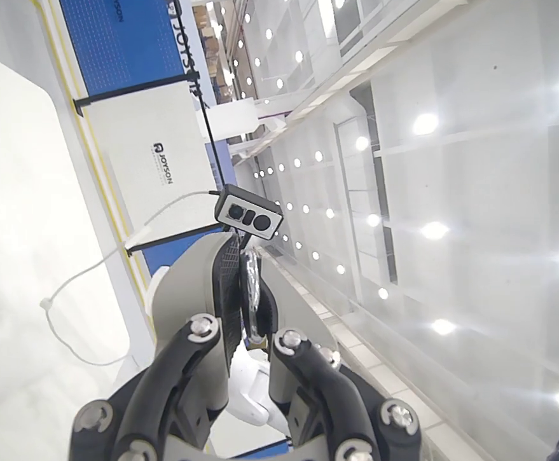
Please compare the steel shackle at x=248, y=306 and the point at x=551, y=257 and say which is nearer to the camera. steel shackle at x=248, y=306
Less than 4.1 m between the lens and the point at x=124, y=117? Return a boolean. true
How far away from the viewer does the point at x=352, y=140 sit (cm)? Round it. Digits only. 594
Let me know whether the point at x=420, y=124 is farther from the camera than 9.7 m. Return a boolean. false
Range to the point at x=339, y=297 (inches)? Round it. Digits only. 281
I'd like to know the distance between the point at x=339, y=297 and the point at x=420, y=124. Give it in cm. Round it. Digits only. 400
